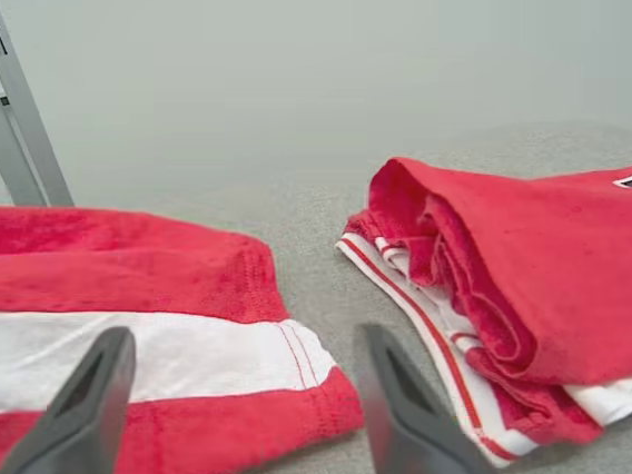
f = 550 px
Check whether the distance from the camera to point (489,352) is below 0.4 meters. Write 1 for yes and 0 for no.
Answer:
1
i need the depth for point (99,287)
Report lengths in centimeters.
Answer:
21.3 centimeters
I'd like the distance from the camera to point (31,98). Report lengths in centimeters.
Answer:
65.4 centimeters
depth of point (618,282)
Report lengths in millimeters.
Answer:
244 millimeters
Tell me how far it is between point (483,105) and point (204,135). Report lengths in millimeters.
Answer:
381 millimeters
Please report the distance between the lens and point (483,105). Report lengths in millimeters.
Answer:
813 millimeters
